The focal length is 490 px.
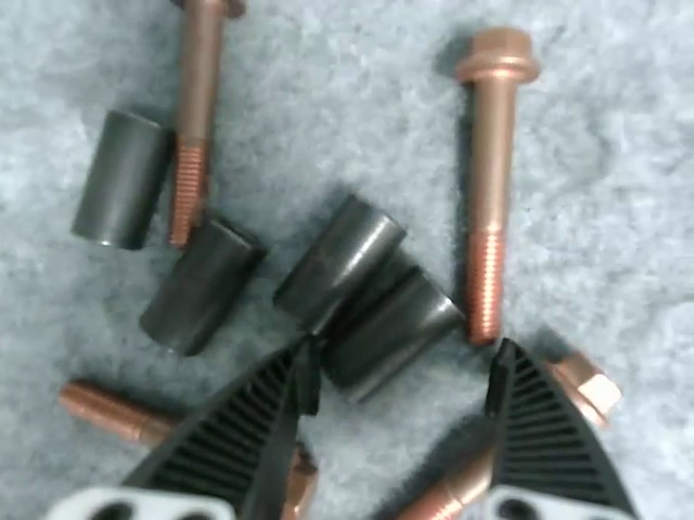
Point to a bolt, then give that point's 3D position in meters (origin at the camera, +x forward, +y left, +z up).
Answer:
(196,108), at (0.125, 0.042, 0.039)

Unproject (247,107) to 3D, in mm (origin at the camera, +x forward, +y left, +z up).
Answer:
(130, 30, 40)

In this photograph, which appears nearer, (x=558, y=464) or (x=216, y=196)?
(x=558, y=464)

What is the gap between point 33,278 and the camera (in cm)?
13.6

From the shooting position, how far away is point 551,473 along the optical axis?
0.08 m

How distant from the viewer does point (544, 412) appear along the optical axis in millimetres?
95

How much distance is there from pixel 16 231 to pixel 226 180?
0.204ft

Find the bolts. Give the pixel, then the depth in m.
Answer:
[493, 163], 0.115 m

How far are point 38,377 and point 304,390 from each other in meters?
0.08

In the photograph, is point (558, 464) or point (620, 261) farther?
point (620, 261)

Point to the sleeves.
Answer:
(201,284)

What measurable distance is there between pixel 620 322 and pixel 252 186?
98 millimetres

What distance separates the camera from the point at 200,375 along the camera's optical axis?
0.13 metres

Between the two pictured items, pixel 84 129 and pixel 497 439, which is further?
pixel 84 129

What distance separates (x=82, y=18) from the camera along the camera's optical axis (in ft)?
0.45

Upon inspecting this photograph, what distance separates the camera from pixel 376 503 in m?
0.12

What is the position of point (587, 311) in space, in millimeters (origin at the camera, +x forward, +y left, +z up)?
(118, -55, -12)

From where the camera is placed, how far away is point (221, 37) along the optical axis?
12.8 centimetres

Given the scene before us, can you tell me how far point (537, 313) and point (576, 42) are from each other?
0.219 feet

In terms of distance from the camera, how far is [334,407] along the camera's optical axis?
12.6 cm
